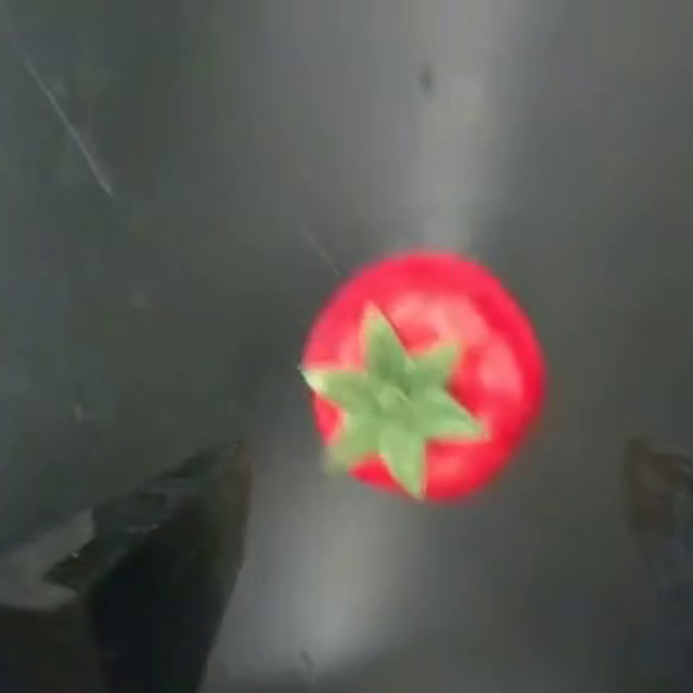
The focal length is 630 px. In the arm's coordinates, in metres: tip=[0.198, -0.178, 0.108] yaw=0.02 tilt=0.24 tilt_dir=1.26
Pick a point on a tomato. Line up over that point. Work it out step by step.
Tomato: at (422, 374)
Where the gripper would land: (409, 406)
Offset right in the image ≈ 0.003 m
Offset up in the image ≈ 0.008 m
Image right, in the arm's axes = (cos(yaw), sin(yaw)) = (cos(0.02), sin(0.02)) = (1.000, 0.020)
Image up, in the arm's axes = (-sin(yaw), cos(yaw)) = (-0.020, 1.000)
Move = offset right × image right + offset up × image up = 0.003 × (1.000, 0.020) + 0.008 × (-0.020, 1.000) = (0.003, 0.008) m
Target = tip + move = (0.198, -0.178) + (0.003, 0.008) = (0.201, -0.170) m
Length of the move = √(0.003² + 0.008²) = 0.009 m
Lined up already (within 0.02 m)? 0.009 < 0.02, so yes
